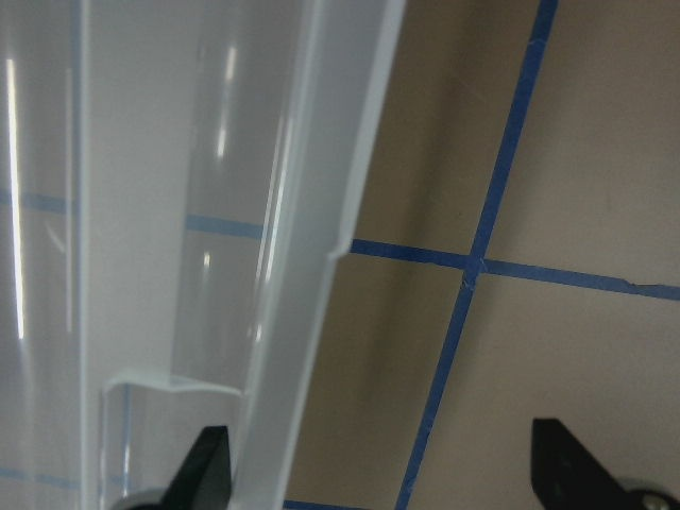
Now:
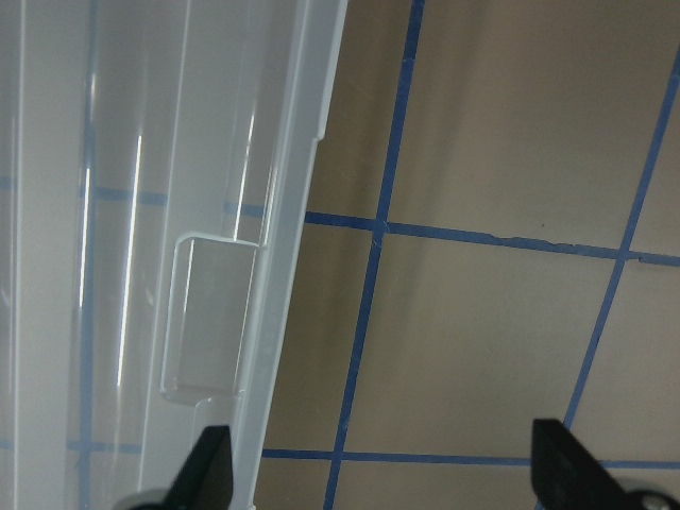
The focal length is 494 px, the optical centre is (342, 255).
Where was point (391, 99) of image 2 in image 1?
[507, 97]
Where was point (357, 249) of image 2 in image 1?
[441, 291]
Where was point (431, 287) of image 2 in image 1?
[535, 341]
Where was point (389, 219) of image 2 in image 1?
[487, 256]
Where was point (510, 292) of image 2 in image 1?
[640, 352]
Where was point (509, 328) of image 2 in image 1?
[631, 395]
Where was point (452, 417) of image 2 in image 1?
hidden
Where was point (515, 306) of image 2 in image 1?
[644, 369]
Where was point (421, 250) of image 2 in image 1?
[526, 296]
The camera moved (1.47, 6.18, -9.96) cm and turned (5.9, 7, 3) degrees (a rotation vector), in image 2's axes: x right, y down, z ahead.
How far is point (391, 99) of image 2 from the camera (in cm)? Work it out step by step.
Match in image 1: (507, 97)
Lens distortion: small
Without the rotation = (507, 97) rotated by (-5.9, -7, -3) degrees = (432, 149)
Parallax in y = 149 - 99 = 50 px
Pixels from centre = 149 - 255 = -106 px
Depth = (focal length × move down - pixels from centre × move ahead) / parallax = (494 × 6.18 - (-106) × (-9.96)) / 50 = (3052.92 - 1055.76) / 50 = 1997.16 / 50 = 39.9 cm
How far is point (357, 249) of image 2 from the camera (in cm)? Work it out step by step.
Match in image 1: (441, 291)
Lens distortion: small
Without the rotation = (441, 291) rotated by (-5.9, -7, -3) degrees = (383, 338)
Parallax in y = 338 - 249 = 89 px
Pixels from centre = 338 - 255 = 83 px
Depth = (focal length × move down - pixels from centre × move ahead) / parallax = (494 × 6.18 - 83 × (-9.96)) / 89 = (3052.92 - (-826.68)) / 89 = 3879.6 / 89 = 43.6 cm
